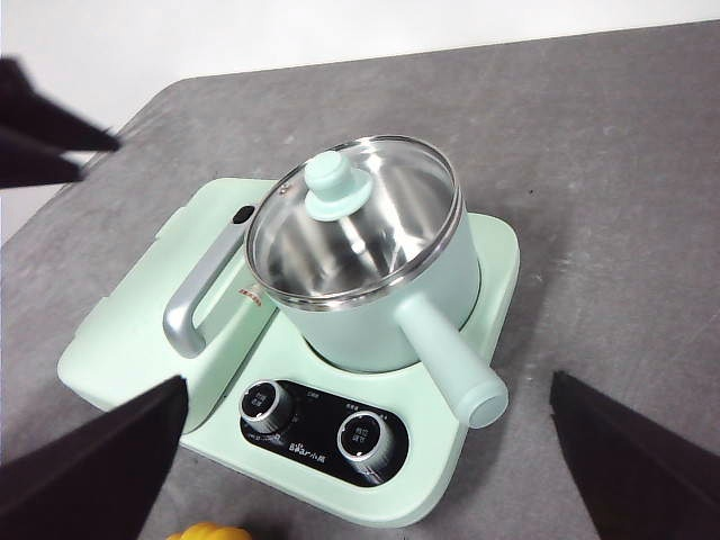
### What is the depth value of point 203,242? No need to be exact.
Its depth is about 19 inches.

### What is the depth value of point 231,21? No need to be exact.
Its depth is about 34 inches.

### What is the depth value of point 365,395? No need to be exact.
Its depth is about 14 inches.

